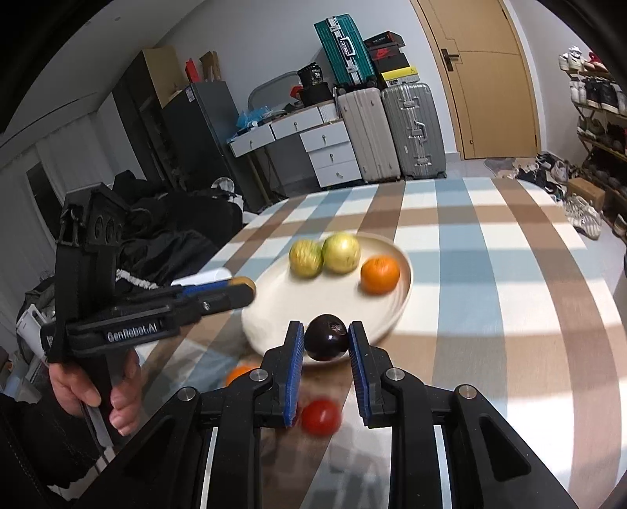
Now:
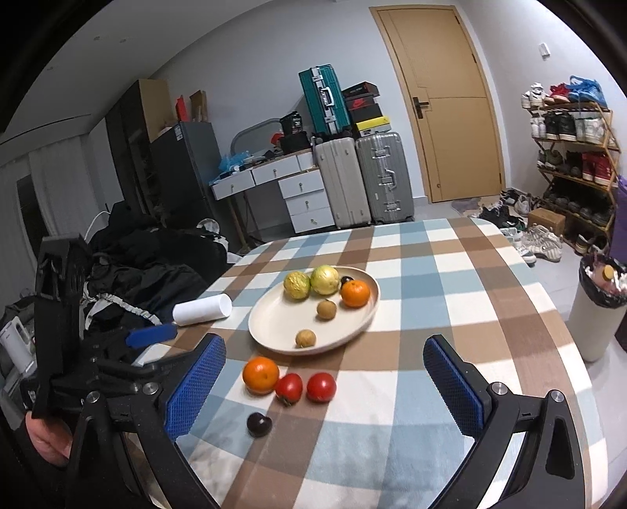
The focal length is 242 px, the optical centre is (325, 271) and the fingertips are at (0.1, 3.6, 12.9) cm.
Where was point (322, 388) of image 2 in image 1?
[320, 423]
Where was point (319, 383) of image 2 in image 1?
[317, 415]
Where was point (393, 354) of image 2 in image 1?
[427, 371]
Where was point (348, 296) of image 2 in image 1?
[370, 279]
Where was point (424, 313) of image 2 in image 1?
[469, 310]
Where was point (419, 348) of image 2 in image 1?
[460, 366]
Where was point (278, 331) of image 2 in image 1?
[280, 320]
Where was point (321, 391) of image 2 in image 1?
[319, 427]
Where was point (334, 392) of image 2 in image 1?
[337, 427]
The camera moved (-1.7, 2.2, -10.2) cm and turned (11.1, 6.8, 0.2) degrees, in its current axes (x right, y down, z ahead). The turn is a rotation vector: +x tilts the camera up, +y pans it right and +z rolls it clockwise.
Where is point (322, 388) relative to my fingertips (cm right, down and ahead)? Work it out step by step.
In image 1: (320, 423)
Lens distortion: too large to triangulate
Estimated depth ≈ 23.4 cm
Right of the camera ≈ -0.3 cm
Down from the camera ≈ 12.5 cm
Offset = (right, down, depth) − fingertips = (-0.3, 12.5, 23.4) − (0.1, 3.6, 12.9) = (-0.4, 8.9, 10.5) cm
Would the fingertips close on that exact spot? no
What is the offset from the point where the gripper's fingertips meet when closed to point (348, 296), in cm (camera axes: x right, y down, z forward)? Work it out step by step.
In image 1: (370, 279)
Lens distortion: small
With the camera's turn undone = (370, 279) rotated by (-11.1, -6.8, -0.2) degrees = (342, 326)
Parallax in y = 326 − 296 = 30 px
Pixels from centre = 326 − 271 = 55 px
Depth = (focal length × move down − pixels from centre × move ahead) / parallax = (242 × 2.2 − 55 × (-10.2)) / 30 = (532.4 − (-561)) / 30 = 1093.4 / 30 = 36.4 cm
Right of the camera ≈ 3.5 cm
Down from the camera ≈ 3.9 cm
Offset = (right, down, depth) − fingertips = (3.5, 3.9, 36.4) − (0.1, 3.6, 12.9) = (3.4, 0.3, 23.5) cm
Would the fingertips close on that exact spot? no
